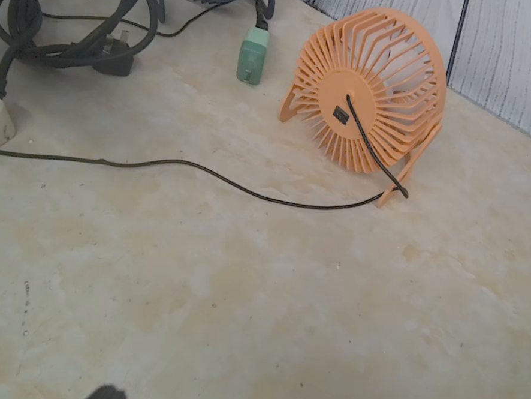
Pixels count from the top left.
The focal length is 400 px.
1. Is it accurate to tell a viewer of this photo that the orange desk fan at (370, 66) sits on the right side of the green plug at (250, 60)?
(A) yes
(B) no
A
2. Which way, leftward or rightward in the camera's view, must the orange desk fan at (370, 66) be slid to knock into the green plug at (250, 60)?
(A) rightward
(B) leftward
B
